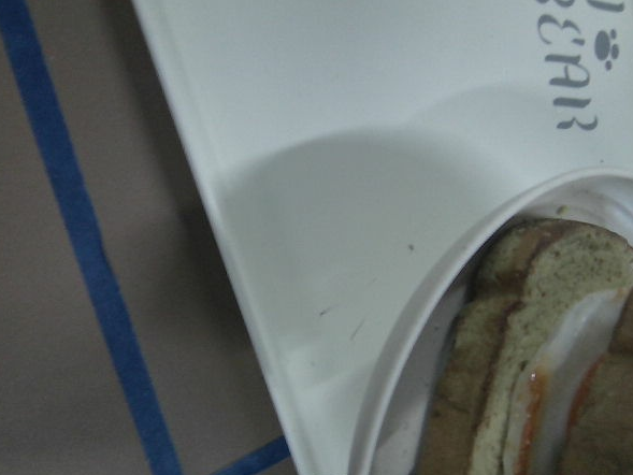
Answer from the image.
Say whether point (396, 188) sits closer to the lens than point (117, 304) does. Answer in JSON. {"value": false}
